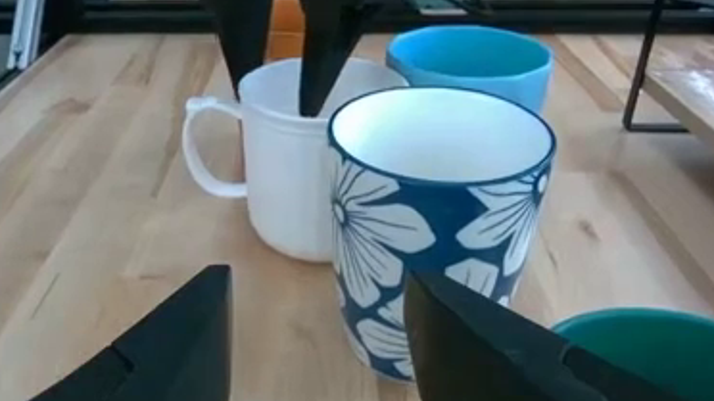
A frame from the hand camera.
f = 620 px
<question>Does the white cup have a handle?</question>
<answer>Yes, the white cup has a handle on its left side.</answer>
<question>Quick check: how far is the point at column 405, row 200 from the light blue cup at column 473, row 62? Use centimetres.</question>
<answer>20.6</answer>
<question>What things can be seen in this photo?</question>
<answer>There are several cups in different colours on a wooden surface, dark gripper fingers, and part of a stand with a thin black metal leg.</answer>
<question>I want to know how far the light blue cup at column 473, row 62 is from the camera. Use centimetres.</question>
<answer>39.1</answer>
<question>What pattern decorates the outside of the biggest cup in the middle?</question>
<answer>White flowers on dark blue</answer>
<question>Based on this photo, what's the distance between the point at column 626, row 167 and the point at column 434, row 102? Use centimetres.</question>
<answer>22.5</answer>
